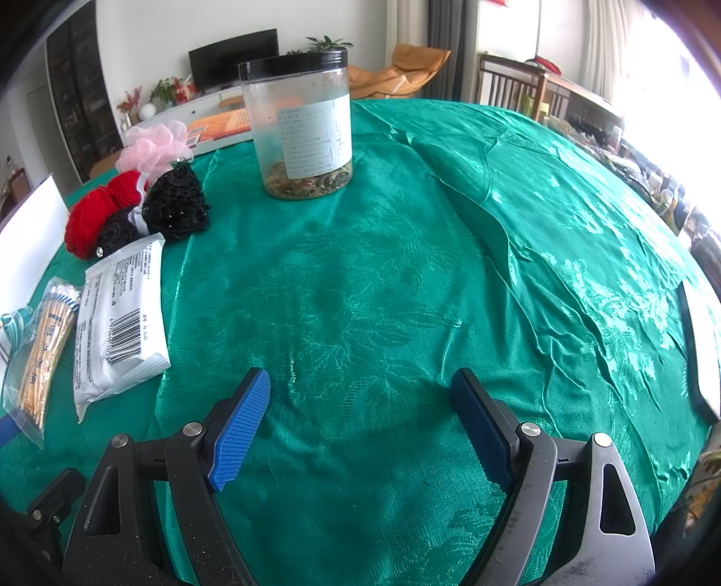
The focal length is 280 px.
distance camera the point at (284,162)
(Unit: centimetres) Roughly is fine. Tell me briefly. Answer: 18 cm from the camera.
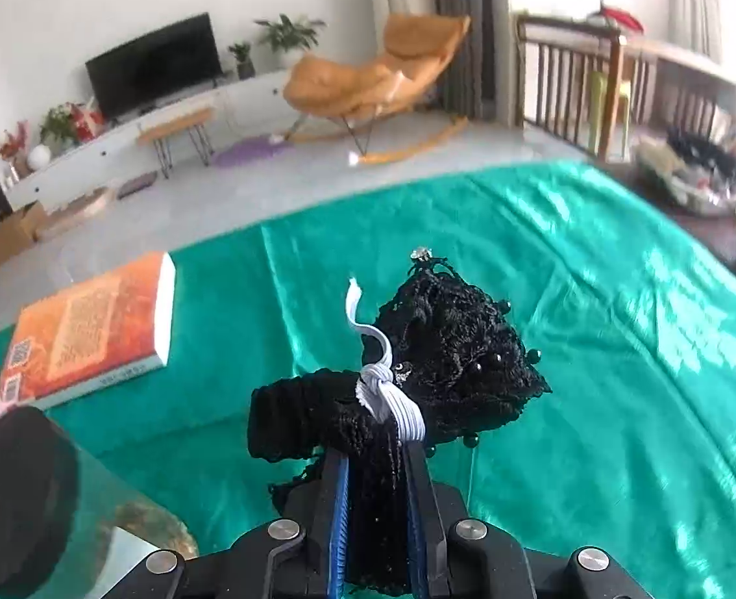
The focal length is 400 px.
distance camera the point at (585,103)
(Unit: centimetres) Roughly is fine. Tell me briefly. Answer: 158 cm from the camera.
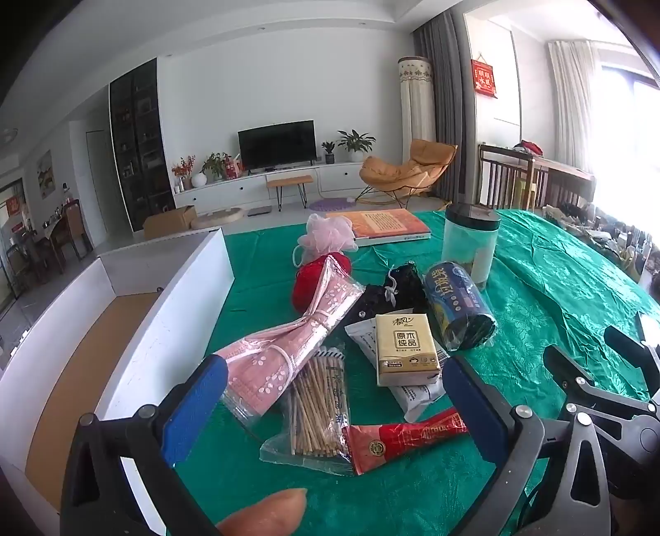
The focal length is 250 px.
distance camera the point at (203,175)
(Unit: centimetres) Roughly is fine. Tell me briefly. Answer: 256 cm from the camera.
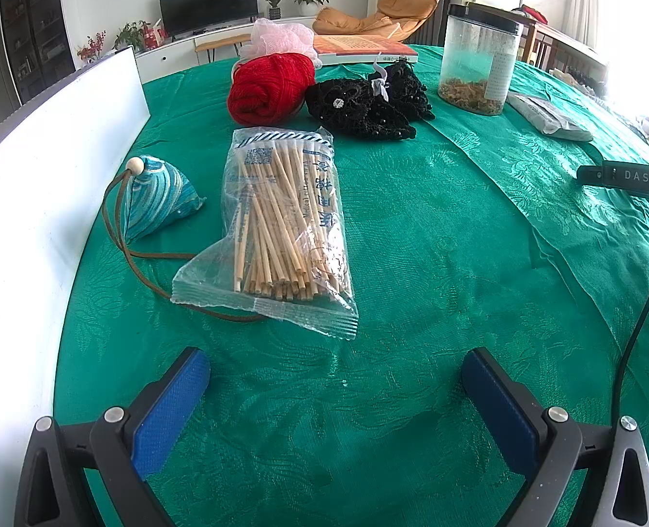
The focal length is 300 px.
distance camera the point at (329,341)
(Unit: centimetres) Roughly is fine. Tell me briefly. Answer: 12 cm from the camera.
